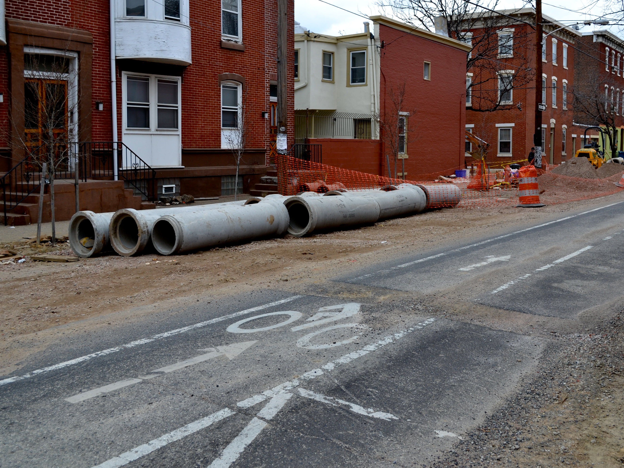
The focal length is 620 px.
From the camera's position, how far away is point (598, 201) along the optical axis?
22.3 m

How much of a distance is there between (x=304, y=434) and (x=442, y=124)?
108 ft

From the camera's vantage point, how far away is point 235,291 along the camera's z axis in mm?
8418

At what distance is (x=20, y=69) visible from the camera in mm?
15925

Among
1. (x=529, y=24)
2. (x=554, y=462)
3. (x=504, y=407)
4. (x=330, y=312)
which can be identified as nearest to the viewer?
(x=554, y=462)

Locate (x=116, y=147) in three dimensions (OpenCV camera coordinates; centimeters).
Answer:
(-578, -257, 1844)

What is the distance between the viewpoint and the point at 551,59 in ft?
156

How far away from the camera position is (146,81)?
19253 mm

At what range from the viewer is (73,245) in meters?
11.5

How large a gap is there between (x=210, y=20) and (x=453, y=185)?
9.82 m

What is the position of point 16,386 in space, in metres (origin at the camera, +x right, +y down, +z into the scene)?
(-2.39, 1.23, 5.03)

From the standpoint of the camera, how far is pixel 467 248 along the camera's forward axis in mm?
11693

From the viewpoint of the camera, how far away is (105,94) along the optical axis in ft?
59.7

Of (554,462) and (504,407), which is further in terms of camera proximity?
(504,407)

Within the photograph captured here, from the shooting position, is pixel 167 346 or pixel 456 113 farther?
pixel 456 113

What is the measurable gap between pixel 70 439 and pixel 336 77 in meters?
28.7

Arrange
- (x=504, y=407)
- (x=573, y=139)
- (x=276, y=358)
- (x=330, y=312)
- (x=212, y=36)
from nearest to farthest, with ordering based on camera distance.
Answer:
(x=504, y=407) < (x=276, y=358) < (x=330, y=312) < (x=212, y=36) < (x=573, y=139)

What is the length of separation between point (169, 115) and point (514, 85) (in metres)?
30.9

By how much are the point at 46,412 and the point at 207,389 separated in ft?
3.82

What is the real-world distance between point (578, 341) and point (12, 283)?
7.66 m

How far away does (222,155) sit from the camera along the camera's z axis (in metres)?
21.7

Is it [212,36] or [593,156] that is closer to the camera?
[212,36]

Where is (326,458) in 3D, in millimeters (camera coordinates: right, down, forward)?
(89, 1390, 3843)
